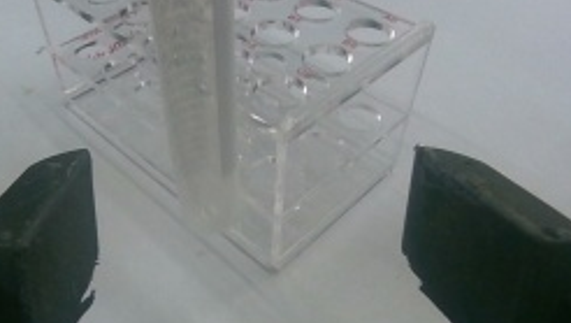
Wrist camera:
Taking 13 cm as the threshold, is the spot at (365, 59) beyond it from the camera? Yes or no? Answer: yes
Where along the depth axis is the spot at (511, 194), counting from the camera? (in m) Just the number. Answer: 0.087
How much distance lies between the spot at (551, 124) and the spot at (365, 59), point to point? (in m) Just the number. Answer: 0.141
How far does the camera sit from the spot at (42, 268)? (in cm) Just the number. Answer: 7.0
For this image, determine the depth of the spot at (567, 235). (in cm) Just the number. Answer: 7.6
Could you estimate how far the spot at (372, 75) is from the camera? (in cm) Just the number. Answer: 17.1
